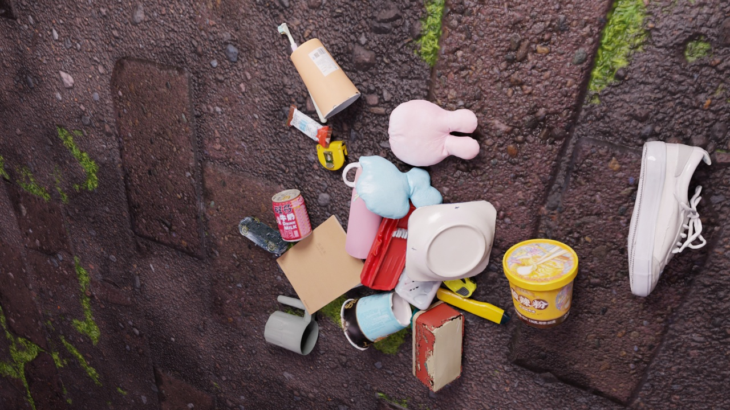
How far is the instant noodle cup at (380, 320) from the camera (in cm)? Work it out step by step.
Edge pixels: (346, 337), (409, 303)
Actual span across the line of sight ≈ 15.0 cm
Span in the image = √((409 - 346)² + (337 - 303)²) = 72 px
Focal length ≈ 520 px
Distance = focal length · actual span / span in the image = 520 · 15.0 / 72 = 108.3 cm
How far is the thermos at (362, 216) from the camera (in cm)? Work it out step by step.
Edge pixels: (358, 162), (361, 259)
Actual span across the line of sight ≈ 18.6 cm
Span in the image = √((361 - 358)² + (259 - 162)²) = 97 px
Distance = focal length · actual span / span in the image = 520 · 18.6 / 97 = 99.7 cm
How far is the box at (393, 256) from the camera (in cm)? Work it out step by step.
Edge pixels: (412, 203), (375, 289)
Actual span across the line of sight ≈ 17.8 cm
Span in the image = √((412 - 375)² + (289 - 203)²) = 94 px
Distance = focal length · actual span / span in the image = 520 · 17.8 / 94 = 98.5 cm
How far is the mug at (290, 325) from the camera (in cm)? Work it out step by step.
Edge pixels: (268, 318), (318, 336)
Actual span across the line of sight ≈ 12.6 cm
Span in the image = √((318 - 268)² + (336 - 318)²) = 53 px
Distance = focal length · actual span / span in the image = 520 · 12.6 / 53 = 123.6 cm
